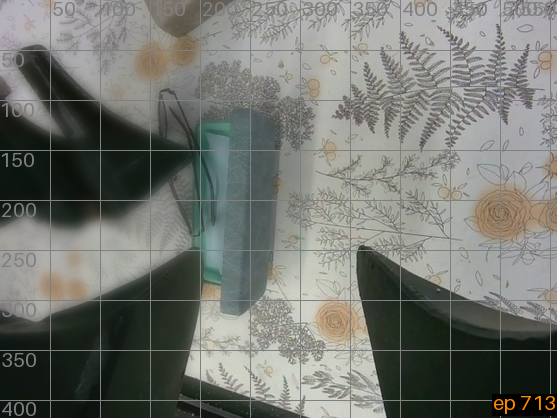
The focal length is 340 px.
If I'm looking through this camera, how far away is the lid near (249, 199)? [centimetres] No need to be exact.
26

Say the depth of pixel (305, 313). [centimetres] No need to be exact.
33

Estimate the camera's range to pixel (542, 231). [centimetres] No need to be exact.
27

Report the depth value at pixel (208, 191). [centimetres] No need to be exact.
34

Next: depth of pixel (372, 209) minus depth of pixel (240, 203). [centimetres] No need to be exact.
5

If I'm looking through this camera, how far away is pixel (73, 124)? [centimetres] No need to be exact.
19

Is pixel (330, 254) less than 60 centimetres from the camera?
Yep.

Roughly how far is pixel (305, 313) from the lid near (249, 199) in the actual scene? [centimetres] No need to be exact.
14

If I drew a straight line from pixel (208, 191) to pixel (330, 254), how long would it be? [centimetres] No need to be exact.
14

